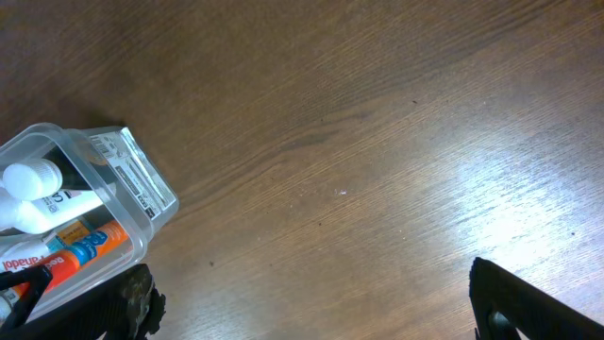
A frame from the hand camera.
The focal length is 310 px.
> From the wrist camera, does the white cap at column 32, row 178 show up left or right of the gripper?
Left.
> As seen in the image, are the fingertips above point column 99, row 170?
No.
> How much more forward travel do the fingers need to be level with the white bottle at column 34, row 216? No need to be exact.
About 0.14 metres.
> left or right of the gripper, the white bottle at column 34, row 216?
Left.
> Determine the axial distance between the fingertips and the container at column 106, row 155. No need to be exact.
About 0.17 metres.
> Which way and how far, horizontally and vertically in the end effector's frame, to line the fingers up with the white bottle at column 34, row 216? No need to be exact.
0.22 metres left; 0.07 metres down.
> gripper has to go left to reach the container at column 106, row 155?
Yes.
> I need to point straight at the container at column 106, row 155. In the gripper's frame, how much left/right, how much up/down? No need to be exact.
0.17 metres left; 0.03 metres down.
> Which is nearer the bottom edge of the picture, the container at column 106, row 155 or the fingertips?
The fingertips.
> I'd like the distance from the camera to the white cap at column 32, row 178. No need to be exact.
About 0.22 metres.
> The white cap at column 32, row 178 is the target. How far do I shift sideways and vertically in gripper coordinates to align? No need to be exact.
0.20 metres left; 0.03 metres down.
